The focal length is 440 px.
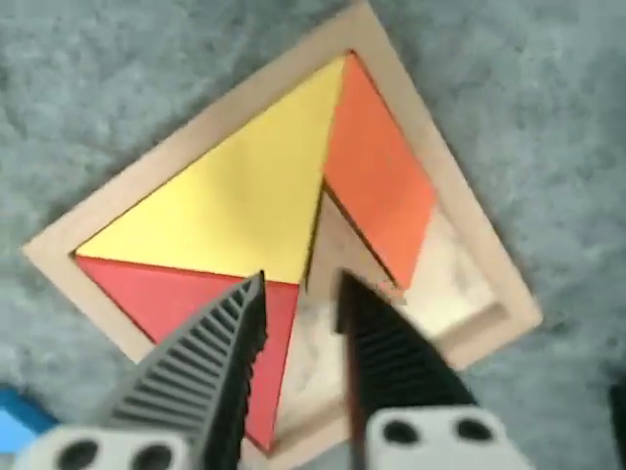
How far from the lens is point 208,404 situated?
0.269 ft

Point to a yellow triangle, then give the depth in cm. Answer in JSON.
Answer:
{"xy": [230, 206], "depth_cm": 12.7}

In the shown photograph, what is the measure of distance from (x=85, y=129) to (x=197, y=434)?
0.319ft

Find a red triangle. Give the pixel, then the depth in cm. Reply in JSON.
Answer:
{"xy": [186, 294], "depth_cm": 13.6}

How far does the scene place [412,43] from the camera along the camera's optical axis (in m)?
0.124

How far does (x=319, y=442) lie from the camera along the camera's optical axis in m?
0.157

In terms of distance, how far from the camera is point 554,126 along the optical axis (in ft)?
0.424

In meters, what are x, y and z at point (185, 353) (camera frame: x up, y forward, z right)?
(-0.025, 0.093, -0.027)

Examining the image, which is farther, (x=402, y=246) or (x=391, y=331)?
(x=402, y=246)

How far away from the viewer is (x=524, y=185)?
13.7cm

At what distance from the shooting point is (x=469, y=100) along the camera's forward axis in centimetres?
12.9

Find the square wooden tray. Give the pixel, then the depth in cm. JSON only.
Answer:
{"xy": [467, 256], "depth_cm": 14.1}

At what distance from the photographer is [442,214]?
139 mm

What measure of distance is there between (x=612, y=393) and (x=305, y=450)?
0.377ft

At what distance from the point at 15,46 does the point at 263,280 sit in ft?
0.312

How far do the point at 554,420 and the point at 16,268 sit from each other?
0.196 m

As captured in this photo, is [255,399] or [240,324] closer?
[240,324]

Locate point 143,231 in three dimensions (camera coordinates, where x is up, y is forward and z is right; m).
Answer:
(0.002, 0.129, -0.049)

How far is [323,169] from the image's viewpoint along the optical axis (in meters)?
0.124

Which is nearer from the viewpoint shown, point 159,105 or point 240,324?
point 240,324
